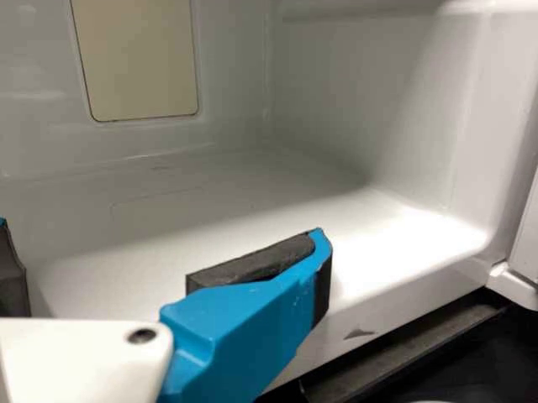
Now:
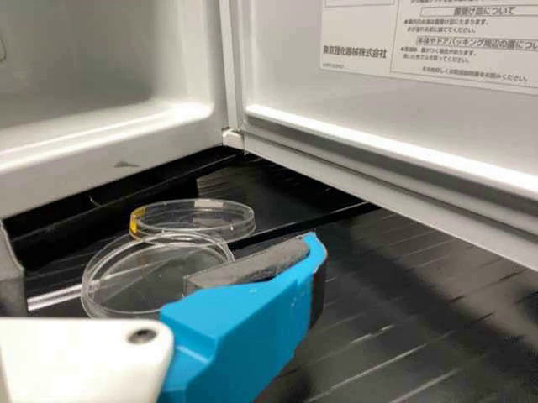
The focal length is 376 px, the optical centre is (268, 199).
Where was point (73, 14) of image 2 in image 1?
[276, 64]
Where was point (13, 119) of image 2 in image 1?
[201, 206]
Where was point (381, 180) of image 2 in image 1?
out of view
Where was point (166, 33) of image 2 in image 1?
[425, 111]
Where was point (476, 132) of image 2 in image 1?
out of view
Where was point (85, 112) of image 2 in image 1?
[286, 205]
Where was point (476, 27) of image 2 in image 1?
out of view
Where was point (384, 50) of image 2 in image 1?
out of view
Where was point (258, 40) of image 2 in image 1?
out of view
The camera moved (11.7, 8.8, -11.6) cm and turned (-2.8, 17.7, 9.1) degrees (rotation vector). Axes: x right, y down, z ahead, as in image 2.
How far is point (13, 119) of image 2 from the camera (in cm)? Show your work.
In image 1: (201, 206)
Lens distortion: small
With the camera's turn undone = (201, 206) rotated by (2.8, -17.7, -9.1) degrees = (71, 209)
Shift in y = 209 - 119 = 90 px
Pixels from centre = 209 - 199 = 10 px
Depth = (focal length * move down - pixels from centre * move ahead) / shift = (376 * 8.8 - 10 * (-11.6)) / 90 = (3308.8 - (-116)) / 90 = 3424.8 / 90 = 38.1 cm
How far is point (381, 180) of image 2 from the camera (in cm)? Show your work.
In image 1: out of view, so can't triangulate
Estimated depth ≈ 24.9 cm
